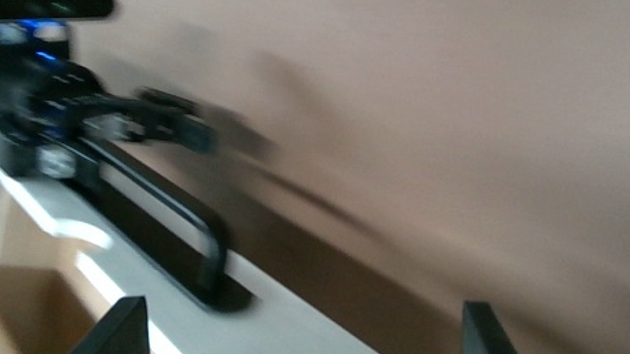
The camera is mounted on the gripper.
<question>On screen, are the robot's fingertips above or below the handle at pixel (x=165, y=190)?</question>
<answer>The robot's fingertips appear below the handle at pixel (x=165, y=190) in the photo.</answer>
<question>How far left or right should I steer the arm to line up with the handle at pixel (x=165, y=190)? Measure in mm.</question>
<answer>Maybe 83 millimetres to the left.</answer>
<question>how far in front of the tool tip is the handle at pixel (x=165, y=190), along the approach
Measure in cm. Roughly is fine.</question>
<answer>I'd say 12 centimetres.</answer>
